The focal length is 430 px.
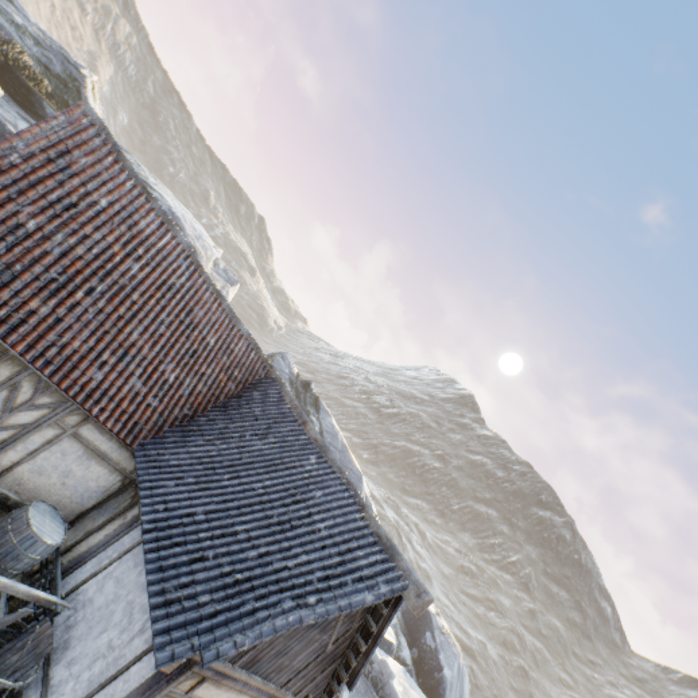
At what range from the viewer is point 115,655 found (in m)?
6.95

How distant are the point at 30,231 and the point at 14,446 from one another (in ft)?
12.5

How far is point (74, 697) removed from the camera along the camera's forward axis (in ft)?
22.1

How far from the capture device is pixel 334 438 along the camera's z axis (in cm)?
2848

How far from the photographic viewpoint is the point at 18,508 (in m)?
8.19

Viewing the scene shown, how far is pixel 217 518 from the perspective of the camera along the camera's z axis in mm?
7825

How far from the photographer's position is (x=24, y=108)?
2156cm

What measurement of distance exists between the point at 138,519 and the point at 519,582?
283 ft

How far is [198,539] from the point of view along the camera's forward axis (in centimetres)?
733

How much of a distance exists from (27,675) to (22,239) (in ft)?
22.9

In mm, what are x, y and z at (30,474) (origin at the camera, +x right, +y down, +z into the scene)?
(-5883, 2302, 8341)

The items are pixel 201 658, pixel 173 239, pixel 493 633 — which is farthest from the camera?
pixel 493 633

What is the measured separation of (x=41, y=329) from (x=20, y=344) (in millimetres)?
399

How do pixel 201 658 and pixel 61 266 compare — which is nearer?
pixel 201 658

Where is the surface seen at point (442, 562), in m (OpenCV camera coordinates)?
(14.18, 31.86, 66.16)

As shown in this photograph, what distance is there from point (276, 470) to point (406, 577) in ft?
10.8

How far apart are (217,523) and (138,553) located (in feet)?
5.77

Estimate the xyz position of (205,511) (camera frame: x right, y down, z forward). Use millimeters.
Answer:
(-2522, 2844, 7891)

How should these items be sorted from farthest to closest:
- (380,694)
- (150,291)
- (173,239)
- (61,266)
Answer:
(380,694) > (173,239) > (150,291) > (61,266)

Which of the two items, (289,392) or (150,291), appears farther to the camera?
(289,392)

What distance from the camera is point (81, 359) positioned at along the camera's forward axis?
8.03 m

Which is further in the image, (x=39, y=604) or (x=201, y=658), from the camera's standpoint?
(x=39, y=604)

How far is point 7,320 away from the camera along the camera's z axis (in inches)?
275
